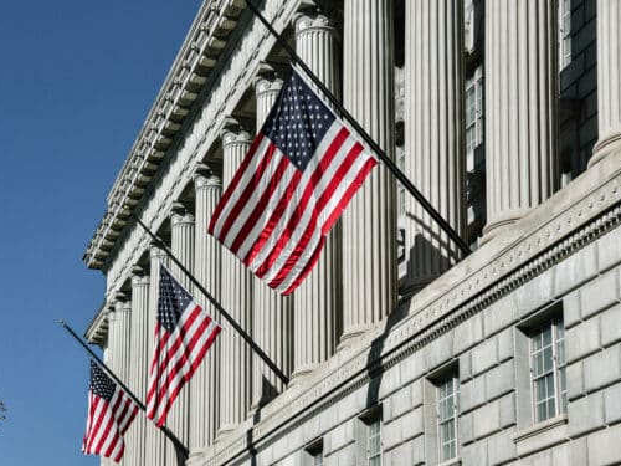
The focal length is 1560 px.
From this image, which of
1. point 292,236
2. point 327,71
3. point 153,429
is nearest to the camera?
point 292,236

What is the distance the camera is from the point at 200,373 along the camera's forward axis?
58351 millimetres

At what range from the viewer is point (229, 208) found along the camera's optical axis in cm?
3438

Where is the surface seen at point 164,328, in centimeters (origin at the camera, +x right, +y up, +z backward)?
(-434, -284, -4641)

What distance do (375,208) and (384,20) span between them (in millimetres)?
5516

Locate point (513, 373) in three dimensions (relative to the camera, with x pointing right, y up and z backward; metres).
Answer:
(3.74, -2.59, -28.87)

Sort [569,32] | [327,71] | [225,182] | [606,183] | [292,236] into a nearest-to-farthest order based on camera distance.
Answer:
[606,183] < [292,236] < [569,32] < [327,71] < [225,182]

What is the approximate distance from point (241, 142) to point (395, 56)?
28.2ft

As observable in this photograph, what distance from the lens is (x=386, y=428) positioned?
3512cm

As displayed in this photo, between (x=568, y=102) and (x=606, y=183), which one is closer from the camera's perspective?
(x=606, y=183)

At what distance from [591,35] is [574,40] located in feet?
3.75

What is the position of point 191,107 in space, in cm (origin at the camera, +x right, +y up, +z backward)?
(-486, 514, -6406)

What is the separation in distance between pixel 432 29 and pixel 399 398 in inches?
359

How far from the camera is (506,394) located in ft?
95.7

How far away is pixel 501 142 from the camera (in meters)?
32.0

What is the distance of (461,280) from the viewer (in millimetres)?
31487

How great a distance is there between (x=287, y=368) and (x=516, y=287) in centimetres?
2116

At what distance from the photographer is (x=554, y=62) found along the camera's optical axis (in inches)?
1265

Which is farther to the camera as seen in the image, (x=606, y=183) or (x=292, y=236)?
(x=292, y=236)

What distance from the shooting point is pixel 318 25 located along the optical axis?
155 feet

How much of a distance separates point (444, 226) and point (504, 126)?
2.47m

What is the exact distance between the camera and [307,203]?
32471 millimetres
